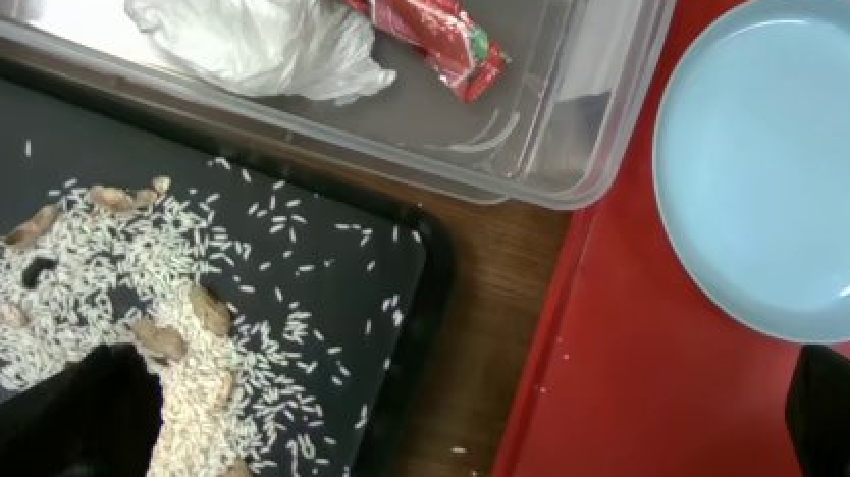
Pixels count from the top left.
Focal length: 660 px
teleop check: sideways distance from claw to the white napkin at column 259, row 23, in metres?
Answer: Left 0.090 metres.
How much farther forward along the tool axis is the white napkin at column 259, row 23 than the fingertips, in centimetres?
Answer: 20.2 centimetres.
